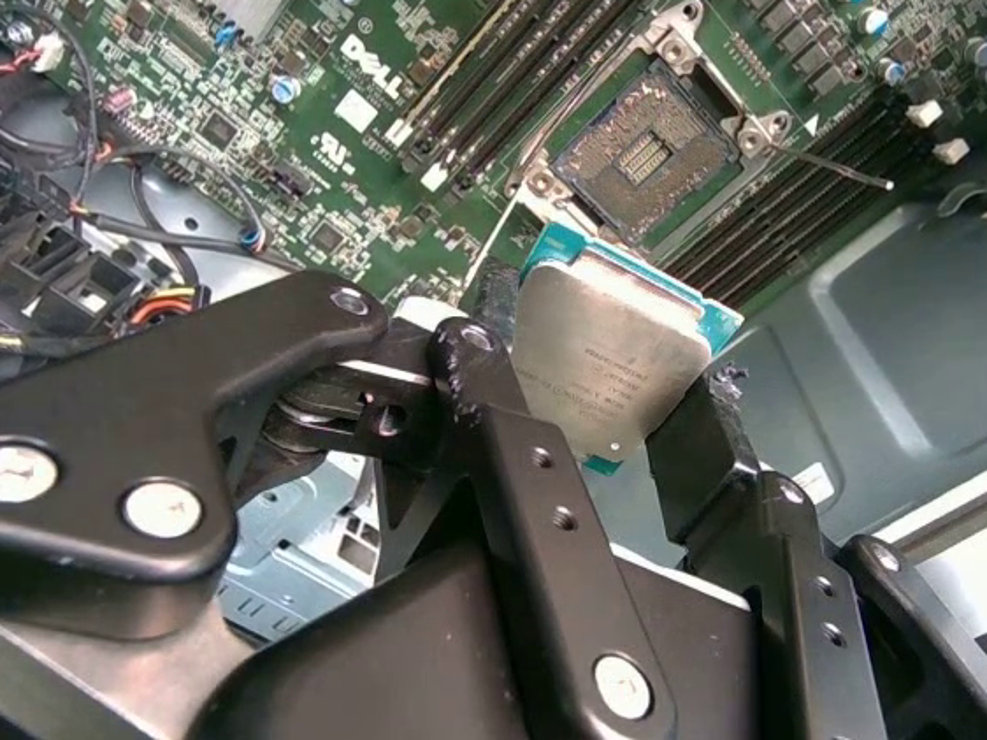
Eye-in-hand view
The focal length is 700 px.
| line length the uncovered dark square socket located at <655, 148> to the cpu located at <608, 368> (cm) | 16.8 |
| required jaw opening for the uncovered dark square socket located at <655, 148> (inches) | 2.2 |
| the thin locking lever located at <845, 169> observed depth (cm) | 28.4 |
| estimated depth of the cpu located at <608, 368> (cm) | 14.3 |
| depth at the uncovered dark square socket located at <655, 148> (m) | 0.279 |
